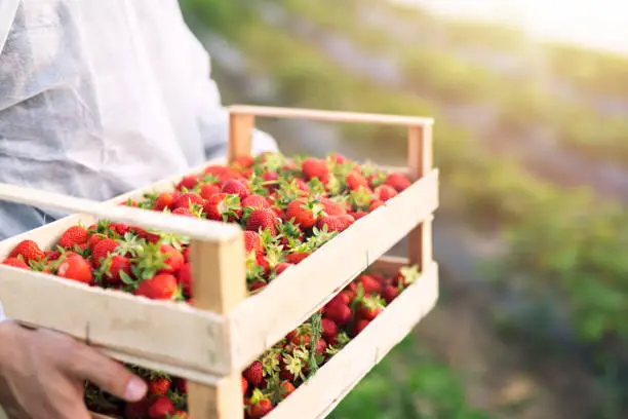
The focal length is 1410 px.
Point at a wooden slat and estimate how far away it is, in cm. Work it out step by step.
Location: (327, 271)
Edge pixels: (233, 345), (436, 185)
Size in the image = √((436 − 233)² + (345 − 185)²) = 258 px
Actual size ≈ 25.4 cm
Depth = focal length × actual size ÷ size in the image = 1410 × 25.4 ÷ 258 = 138.8 cm
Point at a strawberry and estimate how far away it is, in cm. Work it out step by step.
Location: (158, 288)
Edge pixels: (135, 290), (177, 286)
Size in the image = √((177 − 135)² + (290 − 286)²) = 42 px
Actual size ≈ 3.7 cm
Depth = focal length × actual size ÷ size in the image = 1410 × 3.7 ÷ 42 = 124.2 cm
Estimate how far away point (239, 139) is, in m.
1.817
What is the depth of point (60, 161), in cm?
160.6
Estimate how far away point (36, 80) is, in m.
1.549
